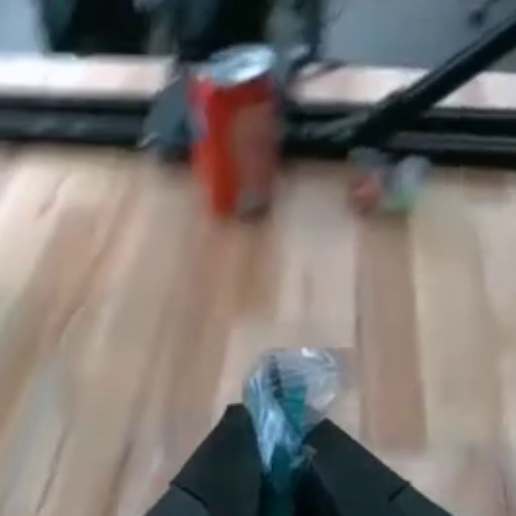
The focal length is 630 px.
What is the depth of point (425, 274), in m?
0.481
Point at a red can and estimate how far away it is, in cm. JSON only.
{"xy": [235, 97], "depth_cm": 45.3}
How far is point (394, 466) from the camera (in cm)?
37.5
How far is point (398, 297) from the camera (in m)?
0.465
